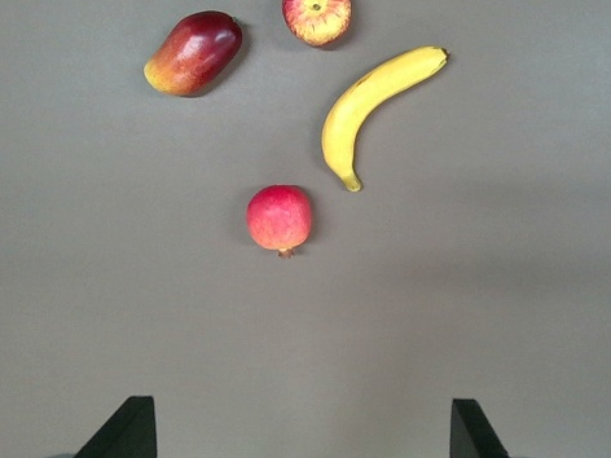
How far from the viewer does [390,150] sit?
60.9 cm

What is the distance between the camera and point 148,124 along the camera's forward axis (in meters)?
0.635

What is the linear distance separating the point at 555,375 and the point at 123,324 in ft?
1.934

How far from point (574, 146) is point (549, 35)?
132mm

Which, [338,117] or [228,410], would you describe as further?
[228,410]

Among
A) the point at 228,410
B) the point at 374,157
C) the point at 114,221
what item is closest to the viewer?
the point at 374,157

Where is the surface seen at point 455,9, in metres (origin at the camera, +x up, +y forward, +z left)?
(0.251, 0.565, -0.171)

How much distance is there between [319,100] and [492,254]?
28.9cm

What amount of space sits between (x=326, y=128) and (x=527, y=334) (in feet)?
1.222

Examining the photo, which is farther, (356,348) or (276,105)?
(356,348)

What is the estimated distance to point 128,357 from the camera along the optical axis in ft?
2.334

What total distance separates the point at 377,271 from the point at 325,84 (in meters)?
0.241

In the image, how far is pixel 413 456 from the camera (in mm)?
696

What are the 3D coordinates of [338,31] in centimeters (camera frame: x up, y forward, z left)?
(21.0, 53.5, -3.6)

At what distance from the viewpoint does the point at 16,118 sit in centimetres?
65.2

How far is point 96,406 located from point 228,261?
0.302m

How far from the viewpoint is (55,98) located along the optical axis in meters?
0.641

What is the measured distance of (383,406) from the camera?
68.5 cm

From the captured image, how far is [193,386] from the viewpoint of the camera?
710 mm

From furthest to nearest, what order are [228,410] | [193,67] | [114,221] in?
[228,410] → [114,221] → [193,67]

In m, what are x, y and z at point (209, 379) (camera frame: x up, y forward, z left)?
(-0.210, 0.705, 0.134)

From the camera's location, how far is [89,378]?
725mm
